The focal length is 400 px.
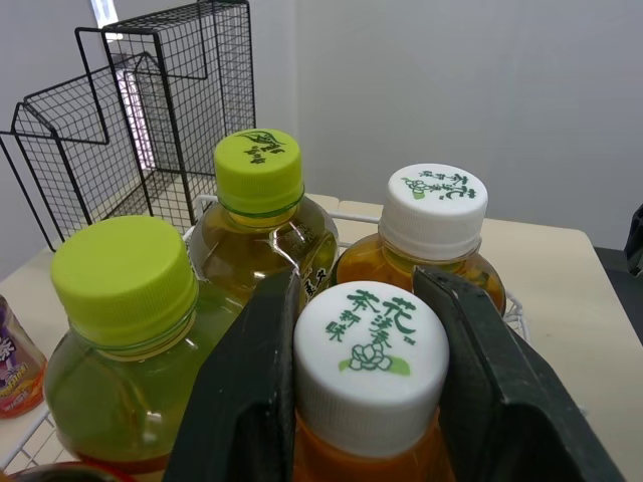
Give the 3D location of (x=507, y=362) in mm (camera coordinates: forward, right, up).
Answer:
(63, 30, -19)

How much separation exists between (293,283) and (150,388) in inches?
1.95

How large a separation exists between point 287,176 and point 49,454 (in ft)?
1.225

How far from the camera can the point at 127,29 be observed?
0.362 m

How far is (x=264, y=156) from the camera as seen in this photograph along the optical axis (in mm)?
139

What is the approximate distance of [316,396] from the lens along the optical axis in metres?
0.071

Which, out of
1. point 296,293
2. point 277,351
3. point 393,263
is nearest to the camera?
point 277,351

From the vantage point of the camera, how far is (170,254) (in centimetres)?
9.3

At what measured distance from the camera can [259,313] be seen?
7.7cm

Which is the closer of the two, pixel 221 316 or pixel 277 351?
pixel 277 351

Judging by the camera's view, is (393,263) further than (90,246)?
Yes

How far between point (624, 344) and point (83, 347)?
53.4cm

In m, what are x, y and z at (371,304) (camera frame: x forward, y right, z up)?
(0.082, 0.010, -0.013)

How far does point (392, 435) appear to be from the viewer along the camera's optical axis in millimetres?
70

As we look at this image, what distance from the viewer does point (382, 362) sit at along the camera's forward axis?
71 millimetres

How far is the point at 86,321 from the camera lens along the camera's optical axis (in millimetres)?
87

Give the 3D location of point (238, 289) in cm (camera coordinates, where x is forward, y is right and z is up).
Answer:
(15.0, -3.2, -1.8)

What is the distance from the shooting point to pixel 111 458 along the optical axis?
105mm

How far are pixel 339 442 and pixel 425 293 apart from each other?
0.037m

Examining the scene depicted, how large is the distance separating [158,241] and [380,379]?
6.3 centimetres

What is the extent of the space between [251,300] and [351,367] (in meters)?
0.026

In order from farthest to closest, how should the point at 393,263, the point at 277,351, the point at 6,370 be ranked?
the point at 6,370, the point at 393,263, the point at 277,351

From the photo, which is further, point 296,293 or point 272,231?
point 272,231
